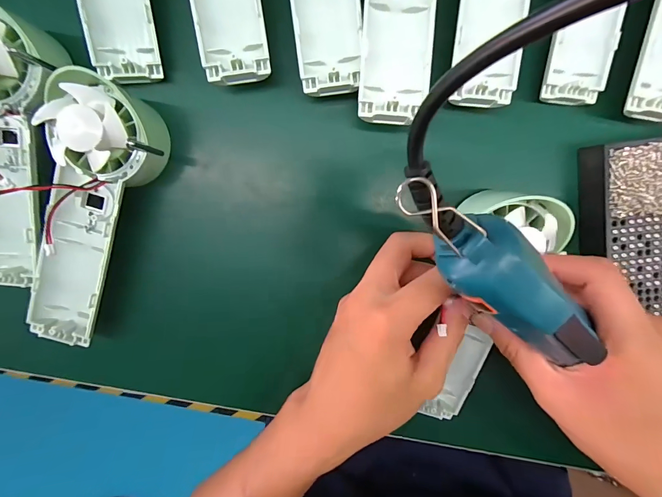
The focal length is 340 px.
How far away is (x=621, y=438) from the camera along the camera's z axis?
0.579 ft

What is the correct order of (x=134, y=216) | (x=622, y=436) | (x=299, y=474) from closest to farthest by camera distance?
(x=622, y=436), (x=299, y=474), (x=134, y=216)

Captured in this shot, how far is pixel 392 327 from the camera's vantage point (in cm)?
18.7

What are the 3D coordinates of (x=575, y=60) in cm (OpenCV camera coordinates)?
(17.0, -13.0, 23.3)

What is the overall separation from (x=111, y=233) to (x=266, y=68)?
0.492 ft

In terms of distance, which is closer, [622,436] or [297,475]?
[622,436]

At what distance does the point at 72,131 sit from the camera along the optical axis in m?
0.196

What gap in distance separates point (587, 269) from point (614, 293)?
16mm

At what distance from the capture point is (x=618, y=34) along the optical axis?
220 millimetres

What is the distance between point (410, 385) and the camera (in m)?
0.200

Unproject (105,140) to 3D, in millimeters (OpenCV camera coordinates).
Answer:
(-136, -65, 203)

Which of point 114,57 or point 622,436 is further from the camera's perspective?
point 114,57

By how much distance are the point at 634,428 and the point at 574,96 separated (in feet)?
0.669

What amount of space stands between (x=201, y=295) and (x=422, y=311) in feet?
0.712

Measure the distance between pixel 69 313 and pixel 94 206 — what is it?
80 millimetres

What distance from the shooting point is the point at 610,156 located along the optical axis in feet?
0.750

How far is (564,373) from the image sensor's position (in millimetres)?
192

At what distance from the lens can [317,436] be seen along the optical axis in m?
0.215

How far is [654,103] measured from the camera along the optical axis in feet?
0.719

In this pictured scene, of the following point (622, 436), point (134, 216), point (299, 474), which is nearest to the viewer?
point (622, 436)

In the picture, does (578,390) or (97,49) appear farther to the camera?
(97,49)

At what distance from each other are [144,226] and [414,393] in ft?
0.729

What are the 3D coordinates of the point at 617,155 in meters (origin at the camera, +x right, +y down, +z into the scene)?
(0.194, -0.063, 0.228)
